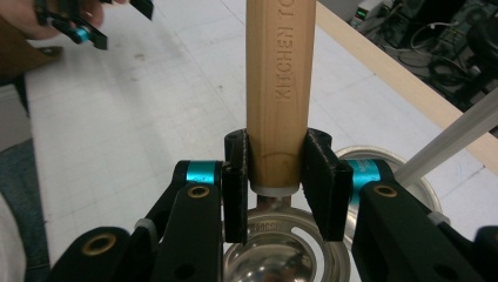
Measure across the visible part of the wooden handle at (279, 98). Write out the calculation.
Actual span: about 2.3 cm
Opposite edges: (247, 98), (309, 98)
Span in pixels = 309 - 247 = 62 px
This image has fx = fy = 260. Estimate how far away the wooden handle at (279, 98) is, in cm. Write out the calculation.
Depth = focal length * actual span / span in pixels = 260 * 2.3 / 62 = 9.6 cm
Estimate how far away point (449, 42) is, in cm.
136.6
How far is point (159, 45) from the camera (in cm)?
45.1
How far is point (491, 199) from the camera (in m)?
0.30
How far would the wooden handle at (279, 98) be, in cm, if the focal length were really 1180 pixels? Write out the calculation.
Depth = focal length * actual span / span in pixels = 1180 * 2.3 / 62 = 43.8 cm
